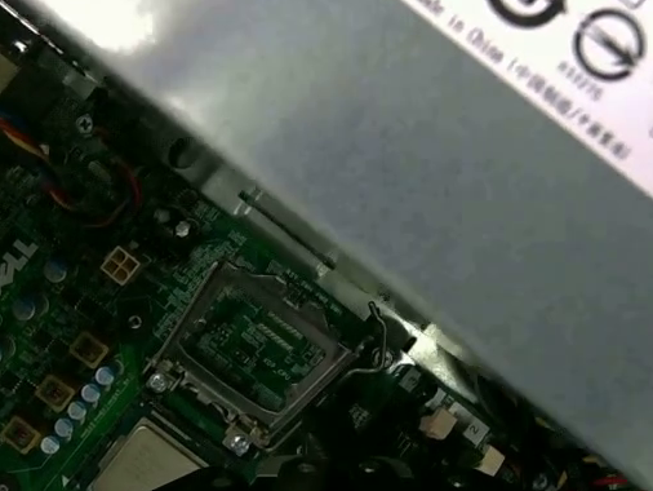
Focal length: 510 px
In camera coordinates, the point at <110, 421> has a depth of 17.8 cm.
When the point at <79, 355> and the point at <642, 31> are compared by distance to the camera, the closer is the point at <642, 31>.
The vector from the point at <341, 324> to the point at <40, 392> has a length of 10.6 cm.
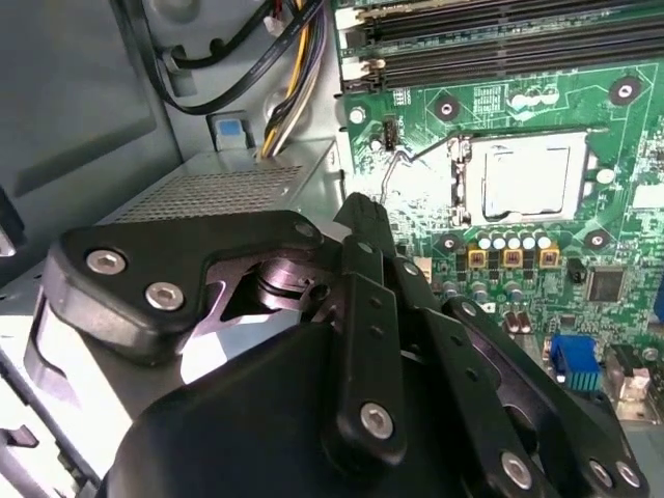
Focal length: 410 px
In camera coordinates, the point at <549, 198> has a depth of 20.5 cm.
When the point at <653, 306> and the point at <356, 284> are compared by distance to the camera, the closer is the point at <356, 284>.
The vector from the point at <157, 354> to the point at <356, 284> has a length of 4.6 cm.
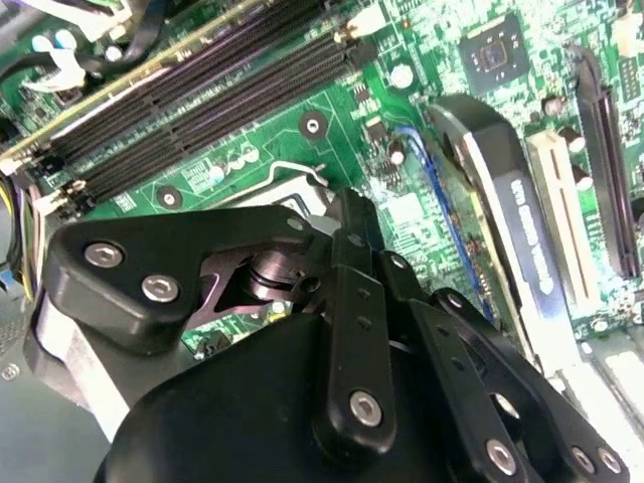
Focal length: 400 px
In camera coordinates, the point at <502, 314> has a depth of 13.5 cm.
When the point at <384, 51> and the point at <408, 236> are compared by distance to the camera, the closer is the point at <384, 51>.
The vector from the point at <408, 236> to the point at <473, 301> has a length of 5.2 cm.
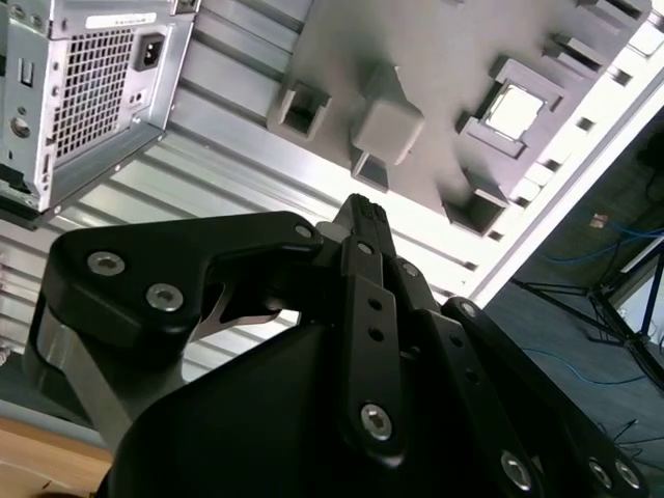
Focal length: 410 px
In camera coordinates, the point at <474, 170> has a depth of 35.3 cm.
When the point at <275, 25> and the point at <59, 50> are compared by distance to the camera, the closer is the point at <59, 50>.
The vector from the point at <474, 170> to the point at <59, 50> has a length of 30.0 cm.
